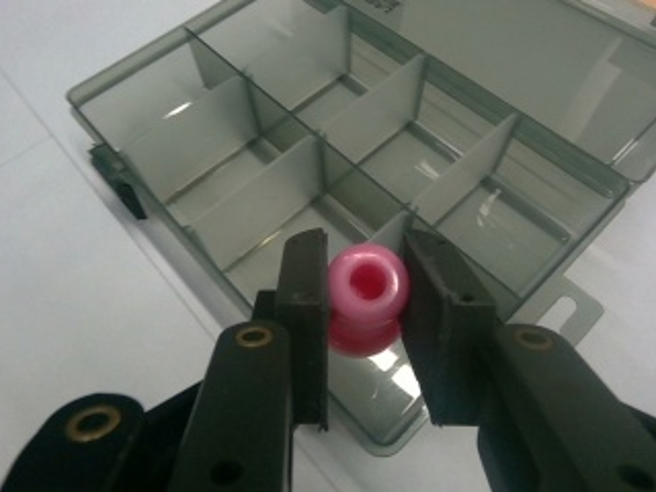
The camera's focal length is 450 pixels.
Which object, point column 632, row 355 or point column 39, row 70, has more distance to the camera? Point column 39, row 70.
Report the depth value at point column 648, row 335. Round it. Approximately 18 centimetres.
How far into the scene is point column 31, row 283, counting from the camera? Round it. Approximately 20 centimetres.
depth of point column 224, row 240
Round it. Approximately 18 centimetres.
